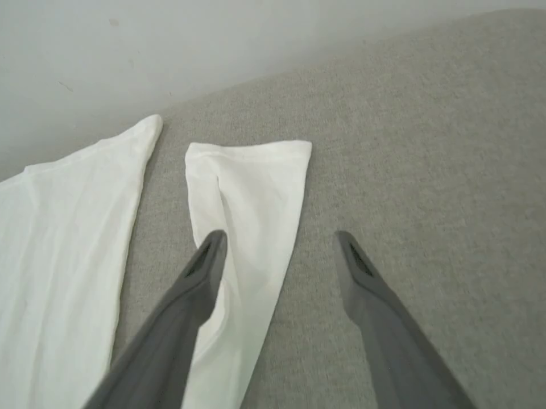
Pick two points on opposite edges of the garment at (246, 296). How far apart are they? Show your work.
Real span ≈ 16.4 cm
Opposite edges: (245, 389), (248, 146)
Span in pixels = √((248 − 245)² + (389 − 146)²) = 243 px
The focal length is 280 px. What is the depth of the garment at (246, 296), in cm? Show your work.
Distance from the camera = focal length × real span / span in pixels = 280 × 16.4 / 243 = 18.9 cm
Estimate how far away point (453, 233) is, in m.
0.162
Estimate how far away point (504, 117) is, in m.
0.190
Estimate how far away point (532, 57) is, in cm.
21.2
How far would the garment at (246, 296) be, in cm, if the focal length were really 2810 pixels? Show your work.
Distance from the camera = focal length × real span / span in pixels = 2810 × 16.4 / 243 = 189.6 cm
